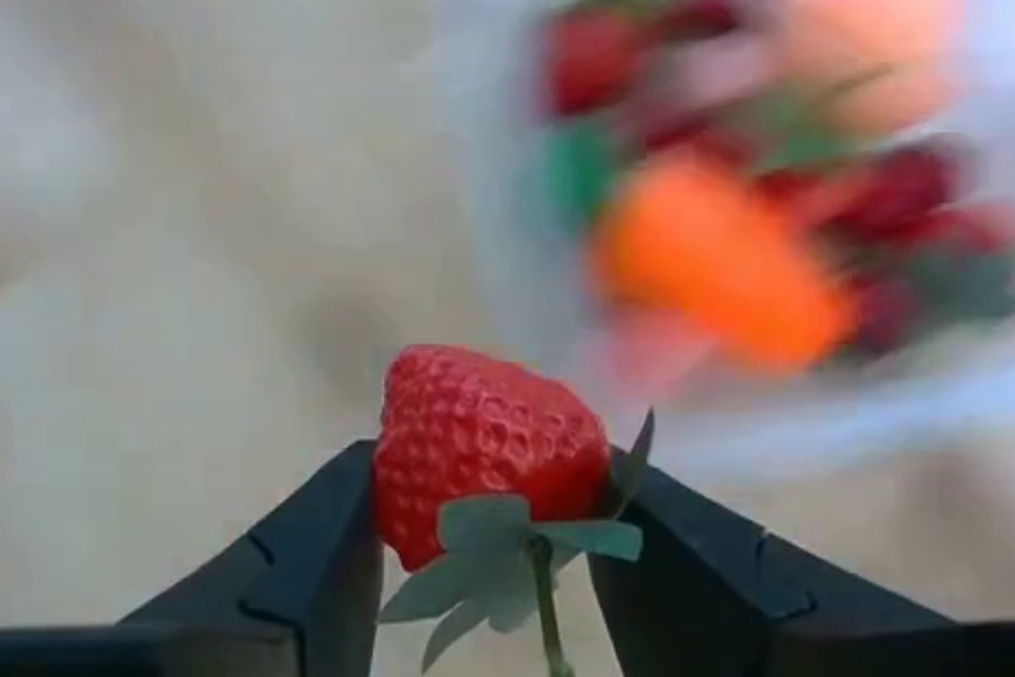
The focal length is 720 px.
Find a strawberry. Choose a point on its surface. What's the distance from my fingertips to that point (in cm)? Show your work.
Where the fingertips would meet: at (502, 477), depth ≈ 10.9 cm
Strawberry: at (490, 431), depth ≈ 9.3 cm
Ahead = object depth - fingertip depth = 9.3 - 10.9 = -1.6 cm
Right of the fingertips ≈ -0.3 cm
Down from the fingertips ≈ -0.9 cm
Straight-line distance = sqrt(ahead^2 + right^2 + down^2) = sqrt((-1.6)^2 + (-0.3)^2 + (-0.9)^2) = 1.9 cm
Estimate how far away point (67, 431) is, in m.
0.222
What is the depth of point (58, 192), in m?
0.239
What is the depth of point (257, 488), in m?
0.219
